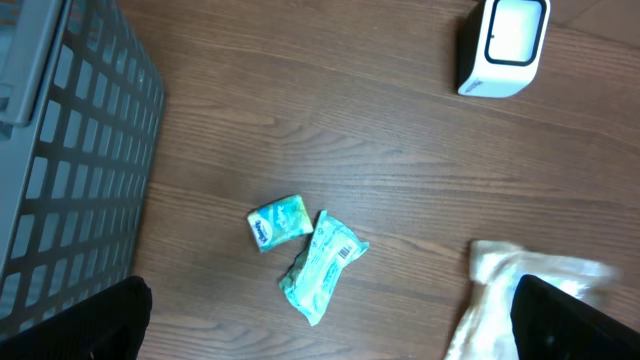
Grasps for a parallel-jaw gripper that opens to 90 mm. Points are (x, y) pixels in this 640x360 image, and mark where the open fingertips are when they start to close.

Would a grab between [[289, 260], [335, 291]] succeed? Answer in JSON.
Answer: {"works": true}

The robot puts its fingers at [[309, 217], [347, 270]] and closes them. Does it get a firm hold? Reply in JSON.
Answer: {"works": false, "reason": "blocked"}

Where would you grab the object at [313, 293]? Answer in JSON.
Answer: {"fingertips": [[295, 247], [342, 281]]}

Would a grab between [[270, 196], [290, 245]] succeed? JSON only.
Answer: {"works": true}

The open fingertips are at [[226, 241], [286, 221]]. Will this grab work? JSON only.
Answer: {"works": false, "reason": "finger_hits_object"}

